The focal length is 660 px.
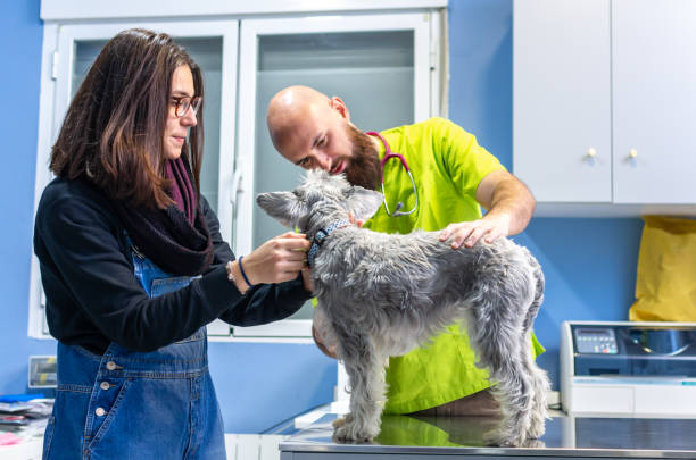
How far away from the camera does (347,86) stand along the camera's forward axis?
3.15 m

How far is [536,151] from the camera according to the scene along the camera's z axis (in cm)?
265

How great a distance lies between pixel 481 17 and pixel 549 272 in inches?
46.7

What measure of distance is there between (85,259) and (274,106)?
0.64 meters

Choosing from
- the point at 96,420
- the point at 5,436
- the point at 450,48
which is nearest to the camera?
the point at 96,420

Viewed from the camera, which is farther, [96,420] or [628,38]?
[628,38]

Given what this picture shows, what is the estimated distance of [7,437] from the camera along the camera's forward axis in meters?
2.32

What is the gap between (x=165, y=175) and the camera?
55.0 inches

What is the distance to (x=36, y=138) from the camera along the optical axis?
324cm

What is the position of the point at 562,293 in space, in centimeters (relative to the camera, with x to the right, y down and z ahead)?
(94, 28, 290)

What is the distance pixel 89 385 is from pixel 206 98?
218 cm

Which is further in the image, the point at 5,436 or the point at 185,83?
the point at 5,436

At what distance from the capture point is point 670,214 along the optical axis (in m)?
2.79

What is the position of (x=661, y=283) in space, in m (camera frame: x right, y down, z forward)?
(1.31, 0.22, 2.77)

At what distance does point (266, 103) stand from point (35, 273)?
53.7 inches

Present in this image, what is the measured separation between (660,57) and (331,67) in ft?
4.66

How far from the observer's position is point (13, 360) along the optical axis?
3.15 meters

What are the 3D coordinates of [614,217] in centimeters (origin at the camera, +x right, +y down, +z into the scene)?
(117, -5, 291)

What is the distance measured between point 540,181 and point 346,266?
165 cm

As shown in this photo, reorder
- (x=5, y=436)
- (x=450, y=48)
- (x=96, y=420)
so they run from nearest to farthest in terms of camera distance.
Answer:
(x=96, y=420) → (x=5, y=436) → (x=450, y=48)

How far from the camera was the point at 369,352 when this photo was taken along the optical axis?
3.99 feet

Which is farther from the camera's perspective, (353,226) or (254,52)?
(254,52)

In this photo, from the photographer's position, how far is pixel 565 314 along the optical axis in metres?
2.90
